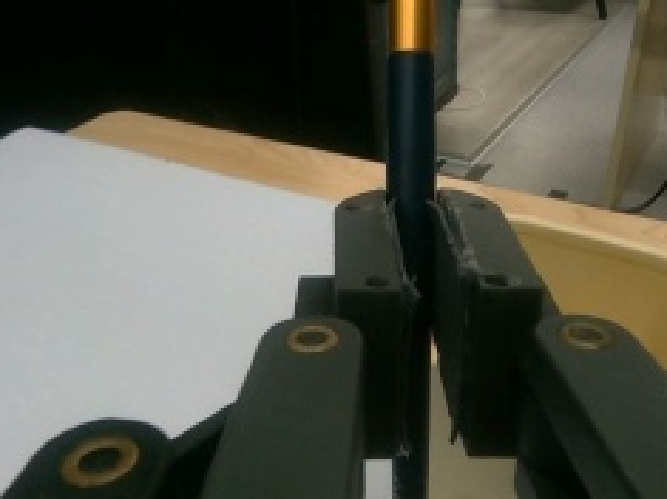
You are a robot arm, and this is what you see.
[request] Less than 100in from the camera: is that where the spot at pixel (316, 35) is? True or false?
[reply] true
[request] Order the spot at pixel (12, 219) and the spot at pixel (370, 259) by distance to the camera: which is closest?
[reply] spot at pixel (370, 259)
[request] What's the length of the vector from the spot at pixel (637, 418) to the spot at pixel (472, 18)? Give it in inches. Digits only.
[reply] 134.8
[request] Does the spot at pixel (472, 18) appear deeper in the image than the spot at pixel (637, 418)? True or false?
[reply] true
